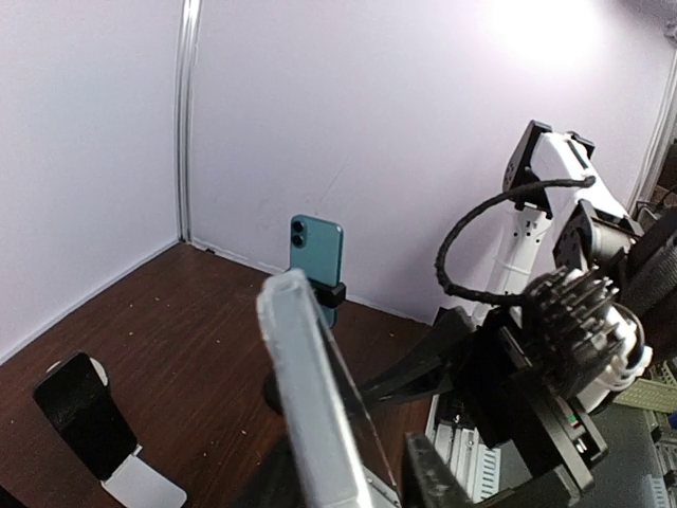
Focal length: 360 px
[request] How far does pixel (169, 304) sit from pixel (451, 222)? [inches] Leave out the unit.
[reply] 23.6
[request] Out of pixel (169, 304) and pixel (493, 72), which one is the farther away?
[reply] pixel (169, 304)
[request] How much distance separates the camera from pixel (134, 387)? [inches] Leave out the unit.
[reply] 18.7
[request] So how much further back is pixel (451, 222) than pixel (563, 48), then? [inches] Leave out the unit.
[reply] 8.8
[request] For this image, determine the depth of pixel (381, 220). [inches] Leave out the unit.
[reply] 29.4
[request] Say the depth of pixel (263, 202). [inches] Leave out the unit.
[reply] 32.4
